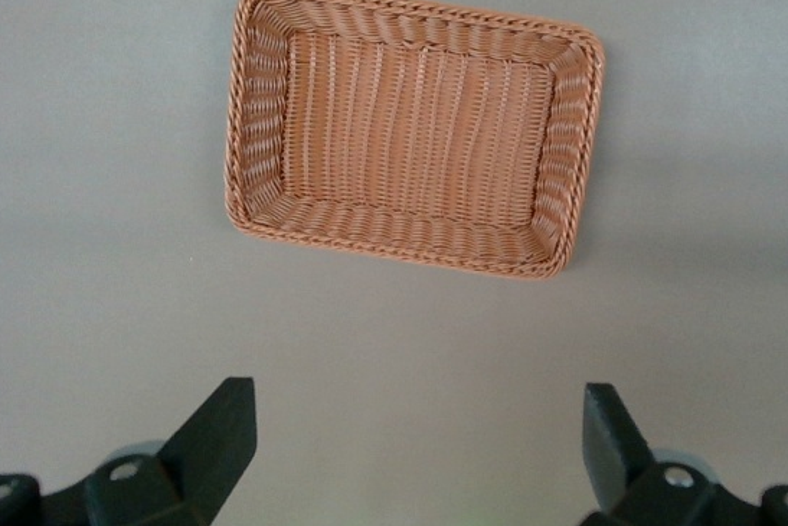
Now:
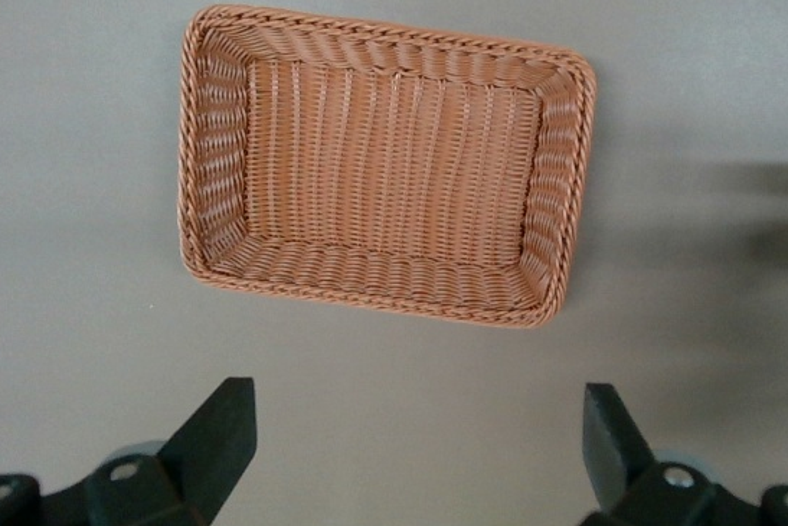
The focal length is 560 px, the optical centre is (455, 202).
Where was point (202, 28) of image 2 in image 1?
[253, 0]
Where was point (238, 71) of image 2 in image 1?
[280, 43]
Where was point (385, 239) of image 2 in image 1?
[409, 200]
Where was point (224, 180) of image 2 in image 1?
[264, 142]
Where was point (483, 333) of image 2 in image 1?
[497, 284]
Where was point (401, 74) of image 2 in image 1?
[428, 48]
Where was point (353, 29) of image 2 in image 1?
[388, 4]
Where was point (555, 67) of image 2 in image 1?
[568, 42]
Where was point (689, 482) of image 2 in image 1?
on the gripper
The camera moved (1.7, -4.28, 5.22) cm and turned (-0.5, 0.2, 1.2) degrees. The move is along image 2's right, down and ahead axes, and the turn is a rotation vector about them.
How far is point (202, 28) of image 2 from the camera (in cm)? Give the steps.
In image 1: (253, 0)
Lens distortion: small
Corrected for the turn = (253, 0) rotated by (0.5, -0.2, -1.2) degrees = (246, -1)
Disparity in x = 246 - 202 = 44 px
Pixels from centre = 246 - 455 = -209 px
Depth = (focal length * move right - pixels from centre * move ahead) / disparity = (560 * 1.7 - (-209) * 5.22) / 44 = (952 - (-1090.98)) / 44 = 2042.98 / 44 = 46.4 cm
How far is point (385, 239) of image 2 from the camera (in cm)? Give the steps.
In image 1: (409, 200)
Lens distortion: small
Corrected for the turn = (409, 200) rotated by (0.5, -0.2, -1.2) degrees = (407, 196)
Disparity in y = 196 - 239 = -43 px
Pixels from centre = 196 - 202 = -6 px
Depth = (focal length * move down - pixels from centre * move ahead) / disparity = (560 * (-4.28) - (-6) * 5.22) / (-43) = (-2396.8 - (-31.32)) / (-43) = -2365.48 / (-43) = 55.0 cm
